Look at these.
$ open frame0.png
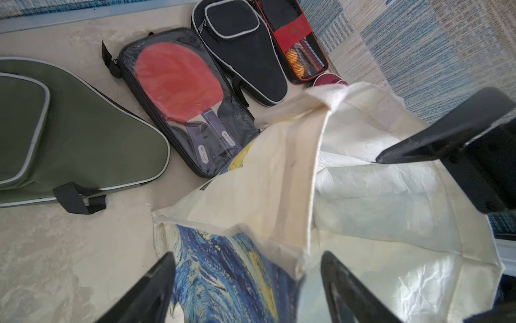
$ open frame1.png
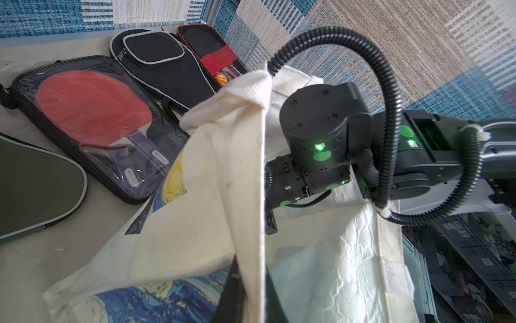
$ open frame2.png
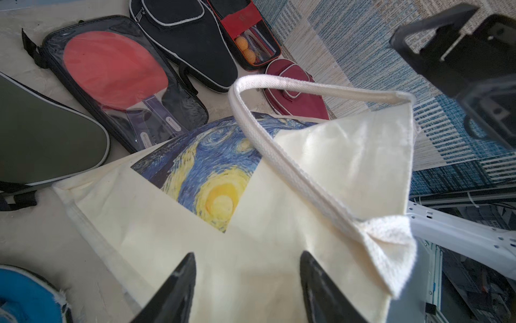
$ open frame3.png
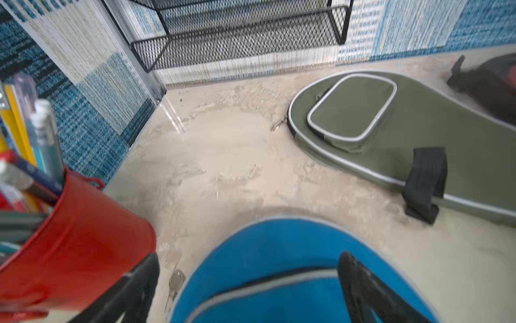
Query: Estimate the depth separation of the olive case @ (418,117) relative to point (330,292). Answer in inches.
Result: Depth difference is 4.0 inches.
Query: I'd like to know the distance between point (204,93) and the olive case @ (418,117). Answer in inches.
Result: About 14.3 inches.
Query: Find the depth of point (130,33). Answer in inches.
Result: Looks like 14.5 inches.
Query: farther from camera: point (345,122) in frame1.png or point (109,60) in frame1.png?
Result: Looks like point (109,60) in frame1.png.
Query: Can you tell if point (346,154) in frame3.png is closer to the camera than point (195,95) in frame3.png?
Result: yes
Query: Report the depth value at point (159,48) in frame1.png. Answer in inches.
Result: Looks like 17.4 inches.
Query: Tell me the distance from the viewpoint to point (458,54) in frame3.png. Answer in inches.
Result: About 12.4 inches.
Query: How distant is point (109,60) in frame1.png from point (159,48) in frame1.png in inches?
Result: Looks like 4.6 inches.
